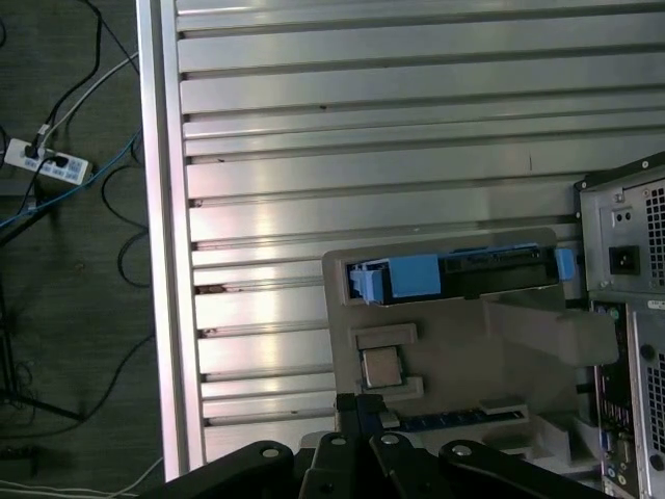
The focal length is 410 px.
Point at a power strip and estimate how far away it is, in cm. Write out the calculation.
Position in the image: (77, 168)
Edges: (44, 175), (51, 150)
Span in the image = sqrt((51 - 44)^2 + (175 - 150)^2) = 26 px
True span ≈ 7.6 cm
Depth = focal length * true span / span in the image = 410 * 7.6 / 26 = 119.8 cm
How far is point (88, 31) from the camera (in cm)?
124.4
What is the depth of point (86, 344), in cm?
118.4
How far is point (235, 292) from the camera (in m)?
0.378
